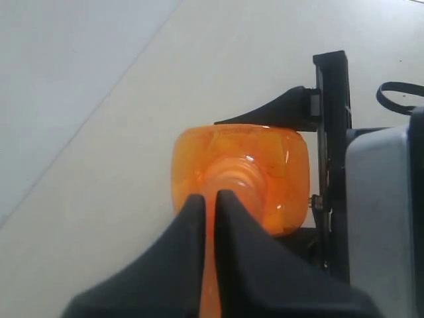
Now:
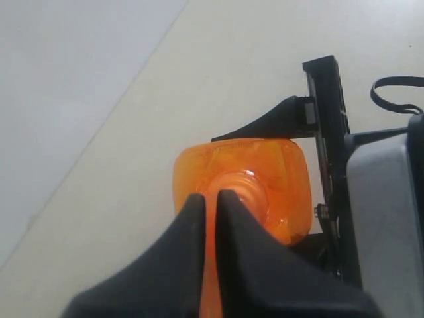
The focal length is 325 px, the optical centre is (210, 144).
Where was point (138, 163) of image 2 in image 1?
[118, 157]
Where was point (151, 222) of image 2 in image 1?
[129, 220]
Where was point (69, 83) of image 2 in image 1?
[45, 65]
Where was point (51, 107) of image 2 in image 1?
[23, 90]
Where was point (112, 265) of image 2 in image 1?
[83, 266]
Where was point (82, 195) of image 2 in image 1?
[54, 189]
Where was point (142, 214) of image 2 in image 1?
[120, 211]
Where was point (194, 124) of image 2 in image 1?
[180, 117]
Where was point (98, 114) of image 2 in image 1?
[76, 102]
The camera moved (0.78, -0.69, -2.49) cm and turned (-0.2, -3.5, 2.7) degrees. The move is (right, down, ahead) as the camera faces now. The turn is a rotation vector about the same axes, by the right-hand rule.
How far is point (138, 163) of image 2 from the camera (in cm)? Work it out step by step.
In image 1: (118, 157)
Lens distortion: small
Corrected for the turn = (118, 157) rotated by (0.2, 3.5, -2.7) degrees = (140, 159)
Shift in y = 159 - 163 = -4 px, too small to triangulate
Depth by eye ≈ 46.4 cm
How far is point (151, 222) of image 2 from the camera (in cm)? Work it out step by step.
In image 1: (129, 220)
Lens distortion: small
Corrected for the turn = (129, 220) rotated by (0.2, 3.5, -2.7) degrees = (153, 221)
Shift in x = 153 - 151 = 2 px, too small to triangulate
Depth by eye ≈ 42.3 cm
